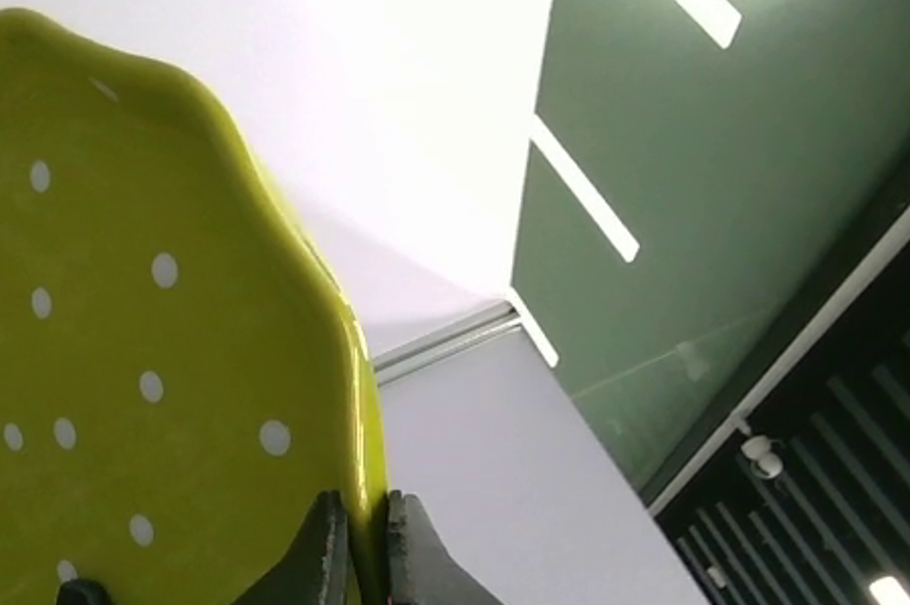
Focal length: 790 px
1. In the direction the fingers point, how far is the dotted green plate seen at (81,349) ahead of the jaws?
0.048 metres.
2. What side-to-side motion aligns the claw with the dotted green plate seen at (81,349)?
0.069 metres left.
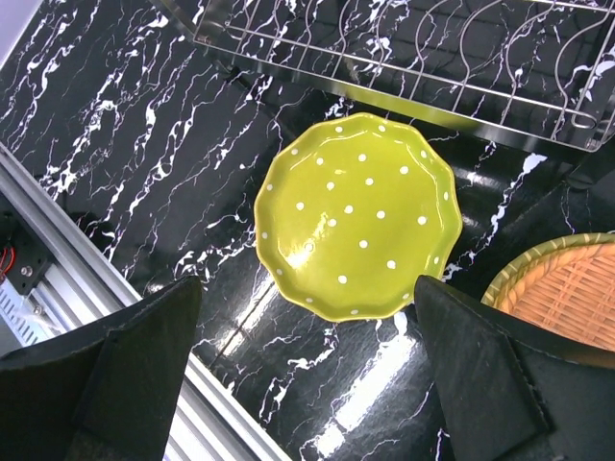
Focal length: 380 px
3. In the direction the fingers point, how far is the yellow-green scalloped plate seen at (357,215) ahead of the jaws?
0.166 metres.
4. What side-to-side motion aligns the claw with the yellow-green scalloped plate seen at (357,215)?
0.047 metres right.
